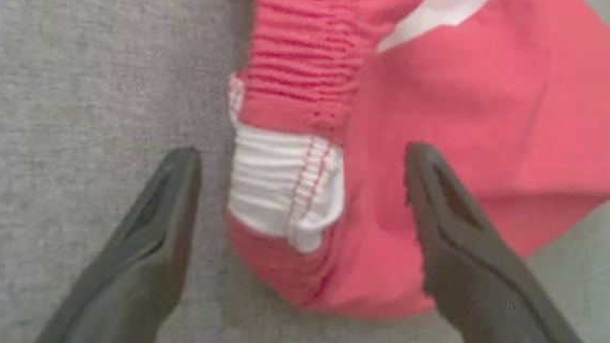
Prompt: What distance is point (507, 285) from the camera at?
Response: Roughly 7.5 centimeters.

Prompt: Compute the depth of point (180, 37) in camera coordinates.
Response: The camera is 12.9 centimeters from point (180, 37).

Prompt: Okay, how far behind point (158, 227) does point (484, 141) sit?
Response: It's 4.3 centimeters deeper.

Prompt: How much distance separates the camera from point (551, 164)?
Response: Its depth is about 14.2 centimeters.

Prompt: Can you tell me whether point (526, 155) or point (109, 112) is closer to the camera?
Response: point (109, 112)

Prompt: Quick check: how far is point (180, 37) from point (507, 285)?
Response: Looks like 9.4 centimeters.

Prompt: Let me check the distance from point (158, 227) to point (484, 141).
Response: It's about 8.3 centimeters.

Prompt: distance point (526, 155) and point (109, 112)
Response: I get 10.3 centimeters.

